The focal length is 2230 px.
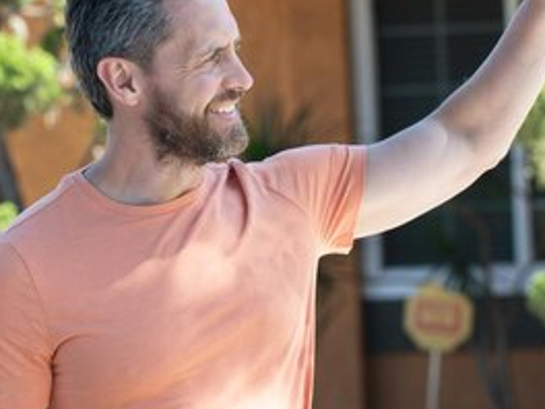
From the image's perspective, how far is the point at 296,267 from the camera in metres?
3.20

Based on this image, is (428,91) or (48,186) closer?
(48,186)

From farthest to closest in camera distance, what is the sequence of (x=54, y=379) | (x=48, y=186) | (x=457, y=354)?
(x=457, y=354)
(x=48, y=186)
(x=54, y=379)

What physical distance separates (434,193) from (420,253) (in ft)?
28.2

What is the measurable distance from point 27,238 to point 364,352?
8.70 meters

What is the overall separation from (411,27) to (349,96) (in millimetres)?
516

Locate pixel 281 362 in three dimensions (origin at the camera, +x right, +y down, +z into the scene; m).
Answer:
(0.01, 0.22, 3.13)

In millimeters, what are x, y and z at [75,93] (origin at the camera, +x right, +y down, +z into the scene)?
(-744, -416, 8384)

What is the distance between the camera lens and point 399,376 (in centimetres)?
1171

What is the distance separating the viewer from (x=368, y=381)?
11703mm

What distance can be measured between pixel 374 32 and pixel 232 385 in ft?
29.1

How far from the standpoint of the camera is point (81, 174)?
321 centimetres

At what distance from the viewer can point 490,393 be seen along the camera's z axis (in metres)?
11.1

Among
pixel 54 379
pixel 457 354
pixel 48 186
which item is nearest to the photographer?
pixel 54 379

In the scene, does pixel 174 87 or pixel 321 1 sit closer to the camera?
pixel 174 87

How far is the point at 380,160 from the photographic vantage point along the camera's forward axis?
3324mm

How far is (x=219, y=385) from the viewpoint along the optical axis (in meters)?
3.06

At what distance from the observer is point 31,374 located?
9.93ft

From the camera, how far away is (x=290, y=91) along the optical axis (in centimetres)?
1171

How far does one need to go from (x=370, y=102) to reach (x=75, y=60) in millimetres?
8629

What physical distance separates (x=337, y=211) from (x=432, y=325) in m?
7.22

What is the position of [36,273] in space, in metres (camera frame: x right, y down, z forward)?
(-0.32, 0.09, 3.02)

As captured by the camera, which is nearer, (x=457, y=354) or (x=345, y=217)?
(x=345, y=217)
